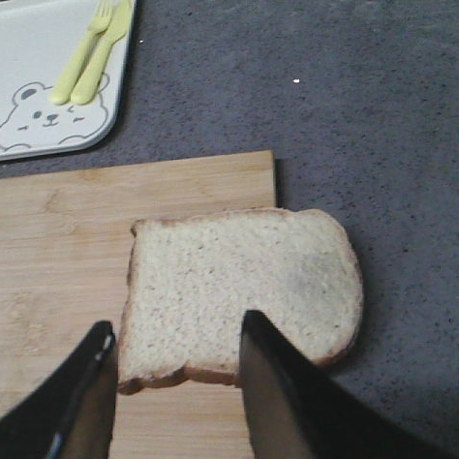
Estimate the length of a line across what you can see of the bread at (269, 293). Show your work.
Real size ≈ 13.5 cm
Endpoints: (125, 306), (362, 285)
Size in the image = √((362 − 125)² + (306 − 285)²) = 238 px
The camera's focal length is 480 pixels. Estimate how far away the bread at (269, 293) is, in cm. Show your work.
Distance from the camera = focal length × real size ÷ size in the image = 480 × 13.5 ÷ 238 = 27.2 cm
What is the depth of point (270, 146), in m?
0.37
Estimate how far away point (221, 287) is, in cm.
28.1
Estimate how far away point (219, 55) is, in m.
0.46
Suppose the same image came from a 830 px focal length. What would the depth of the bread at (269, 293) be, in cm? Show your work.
Distance from the camera = focal length × real size ÷ size in the image = 830 × 13.5 ÷ 238 = 47.1 cm
